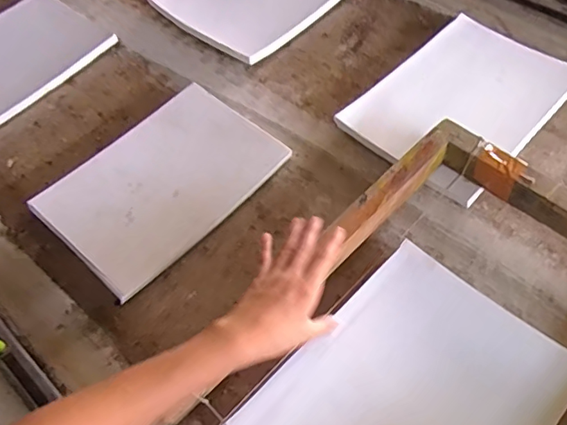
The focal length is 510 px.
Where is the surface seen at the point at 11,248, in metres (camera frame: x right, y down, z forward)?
(-0.329, 0.046, 0.627)

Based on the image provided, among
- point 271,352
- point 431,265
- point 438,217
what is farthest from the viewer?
point 438,217

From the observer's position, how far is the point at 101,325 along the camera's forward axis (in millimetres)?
554

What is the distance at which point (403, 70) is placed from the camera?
2.305 feet

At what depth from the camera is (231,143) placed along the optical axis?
0.666m

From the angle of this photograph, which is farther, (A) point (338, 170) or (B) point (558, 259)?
(A) point (338, 170)

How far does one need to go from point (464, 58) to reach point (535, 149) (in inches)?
6.25

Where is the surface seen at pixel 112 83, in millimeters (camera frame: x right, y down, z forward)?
(-252, -188, 786)

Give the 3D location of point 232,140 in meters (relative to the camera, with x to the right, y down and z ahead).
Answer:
(-0.064, -0.090, 0.669)

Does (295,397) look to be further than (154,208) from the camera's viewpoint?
No

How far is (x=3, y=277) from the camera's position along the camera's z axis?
60.9 cm

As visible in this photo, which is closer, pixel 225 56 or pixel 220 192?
pixel 220 192

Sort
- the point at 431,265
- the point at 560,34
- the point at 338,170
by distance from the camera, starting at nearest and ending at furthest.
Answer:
the point at 431,265 → the point at 338,170 → the point at 560,34

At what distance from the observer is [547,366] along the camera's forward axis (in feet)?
1.490

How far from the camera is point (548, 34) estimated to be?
76.2cm

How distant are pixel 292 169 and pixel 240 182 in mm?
68

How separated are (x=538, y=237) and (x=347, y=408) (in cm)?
29.2

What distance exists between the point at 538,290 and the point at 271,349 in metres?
0.299

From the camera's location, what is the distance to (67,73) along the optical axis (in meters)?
0.796

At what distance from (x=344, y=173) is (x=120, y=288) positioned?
30.2 cm

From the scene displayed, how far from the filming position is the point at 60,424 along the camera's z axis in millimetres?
361

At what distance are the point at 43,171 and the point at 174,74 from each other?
238mm

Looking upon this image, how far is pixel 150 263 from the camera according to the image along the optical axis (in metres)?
0.581
